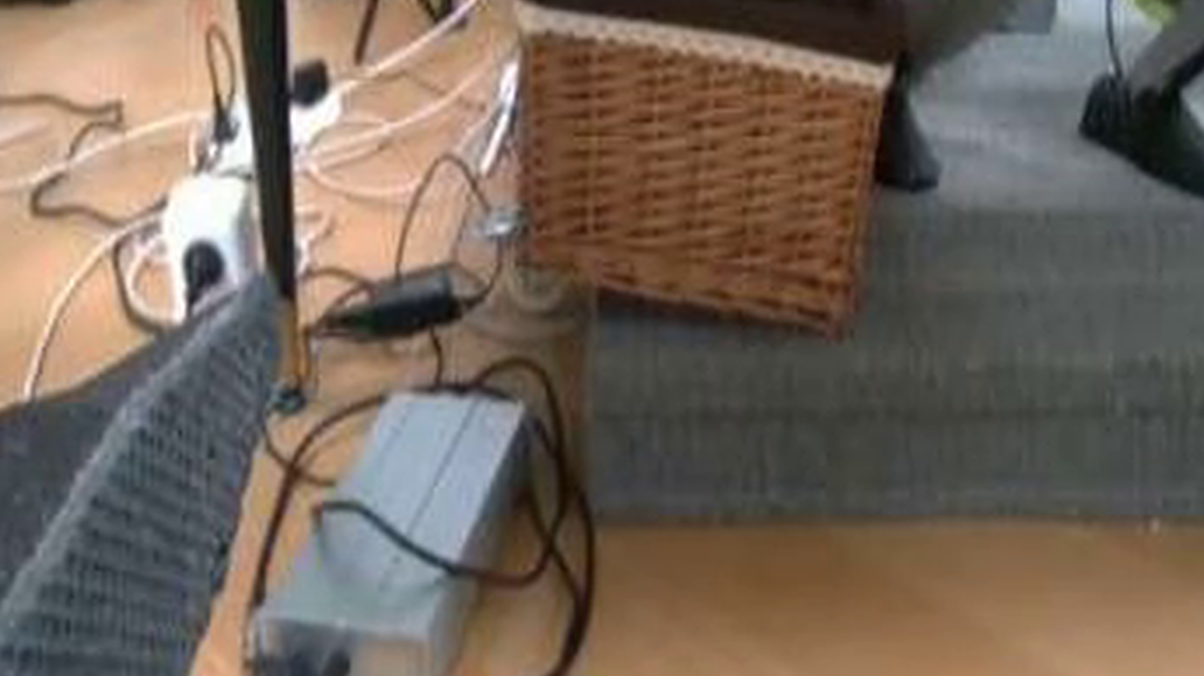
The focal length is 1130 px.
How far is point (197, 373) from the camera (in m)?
0.100
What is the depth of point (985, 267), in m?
1.042
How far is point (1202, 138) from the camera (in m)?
1.171
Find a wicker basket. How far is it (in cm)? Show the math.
Location: (694, 159)
Edges: (525, 124), (870, 202)
Size in pixels = √((870 − 525)² + (202 − 124)²) = 354 px
Real size ≈ 28.5 cm
Depth = focal length × real size ÷ size in pixels = 1130 × 28.5 ÷ 354 = 91.0 cm
